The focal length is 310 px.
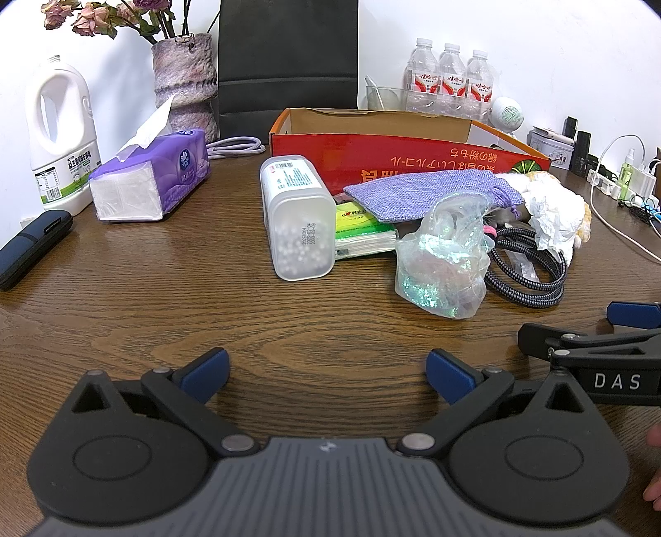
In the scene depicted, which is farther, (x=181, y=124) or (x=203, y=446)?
(x=181, y=124)

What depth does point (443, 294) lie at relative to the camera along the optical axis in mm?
163

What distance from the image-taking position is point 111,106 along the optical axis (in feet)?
1.819

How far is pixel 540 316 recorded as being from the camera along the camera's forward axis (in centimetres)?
18.3

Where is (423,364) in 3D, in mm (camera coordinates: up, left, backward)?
(-47, -51, -157)

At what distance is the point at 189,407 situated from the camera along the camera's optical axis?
0.232 feet

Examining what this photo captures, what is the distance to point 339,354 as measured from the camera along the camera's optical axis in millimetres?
164

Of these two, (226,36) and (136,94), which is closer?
(226,36)

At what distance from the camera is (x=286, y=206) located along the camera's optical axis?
6.97 inches

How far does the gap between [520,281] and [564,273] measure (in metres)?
0.048

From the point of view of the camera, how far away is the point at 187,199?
0.327 metres

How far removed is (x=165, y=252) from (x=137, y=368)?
0.123 m

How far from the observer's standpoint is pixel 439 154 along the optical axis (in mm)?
285

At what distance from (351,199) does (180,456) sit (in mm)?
264

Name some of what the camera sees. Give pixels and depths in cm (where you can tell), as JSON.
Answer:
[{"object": "white jug", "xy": [62, 136]}, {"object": "purple knitted pouch", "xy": [425, 194], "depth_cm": 23.7}, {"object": "open red cardboard box", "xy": [413, 148], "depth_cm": 28.1}, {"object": "purple tissue pack", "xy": [153, 177], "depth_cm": 25.5}, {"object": "green tissue pack", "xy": [359, 231], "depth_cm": 22.1}]

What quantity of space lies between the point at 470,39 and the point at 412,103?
22.6 cm

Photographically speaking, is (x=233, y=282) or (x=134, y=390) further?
(x=233, y=282)

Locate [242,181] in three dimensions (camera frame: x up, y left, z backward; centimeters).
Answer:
(12.3, 11.2, -36.8)
